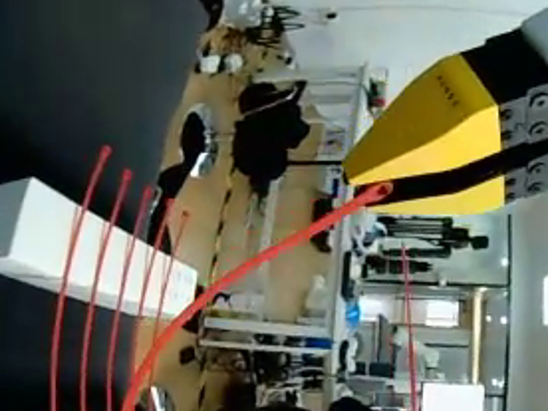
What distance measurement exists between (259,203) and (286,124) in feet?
3.318

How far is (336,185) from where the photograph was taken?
4.446 meters

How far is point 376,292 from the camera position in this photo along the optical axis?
5725 millimetres

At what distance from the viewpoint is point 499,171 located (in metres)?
0.118

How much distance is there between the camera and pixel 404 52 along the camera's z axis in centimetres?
300.5

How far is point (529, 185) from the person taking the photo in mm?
125

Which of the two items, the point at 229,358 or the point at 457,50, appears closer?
the point at 229,358

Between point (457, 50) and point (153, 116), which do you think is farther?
point (457, 50)

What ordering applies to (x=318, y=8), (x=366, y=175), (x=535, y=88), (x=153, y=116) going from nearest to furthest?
(x=535, y=88), (x=366, y=175), (x=153, y=116), (x=318, y=8)

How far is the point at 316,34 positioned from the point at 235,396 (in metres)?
2.562

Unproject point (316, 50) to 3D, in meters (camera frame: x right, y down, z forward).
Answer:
(0.262, -1.232, 3.185)

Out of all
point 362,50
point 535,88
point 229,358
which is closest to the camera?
point 535,88

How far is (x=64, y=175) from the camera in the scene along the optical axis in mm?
452

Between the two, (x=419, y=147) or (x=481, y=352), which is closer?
(x=419, y=147)

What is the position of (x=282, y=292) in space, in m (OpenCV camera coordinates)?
(0.065, 0.704, 3.378)

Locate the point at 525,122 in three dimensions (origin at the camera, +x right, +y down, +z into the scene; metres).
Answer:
(0.067, -0.026, 0.100)

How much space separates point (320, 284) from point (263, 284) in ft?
5.576

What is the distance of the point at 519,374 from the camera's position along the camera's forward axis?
15.717 ft

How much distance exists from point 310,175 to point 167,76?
342.1 centimetres

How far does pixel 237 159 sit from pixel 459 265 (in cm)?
486.0

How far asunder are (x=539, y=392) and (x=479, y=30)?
4.171m

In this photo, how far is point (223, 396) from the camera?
7.447ft

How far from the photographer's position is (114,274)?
38.5cm
